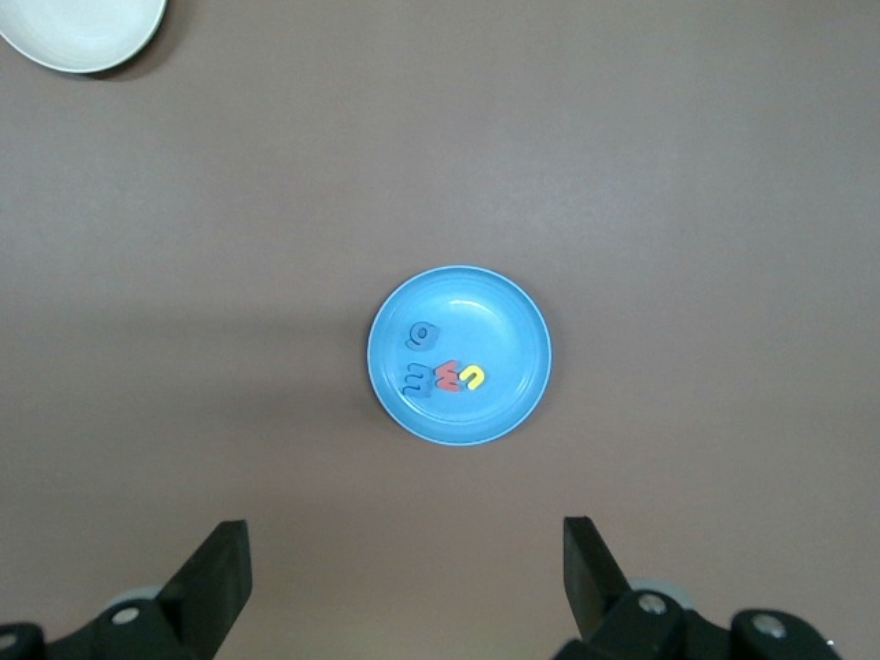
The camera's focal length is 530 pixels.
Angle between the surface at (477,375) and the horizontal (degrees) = 2
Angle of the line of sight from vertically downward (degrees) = 8
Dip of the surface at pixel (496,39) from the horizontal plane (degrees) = 0
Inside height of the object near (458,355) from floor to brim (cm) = 1.6
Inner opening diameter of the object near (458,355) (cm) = 18.5
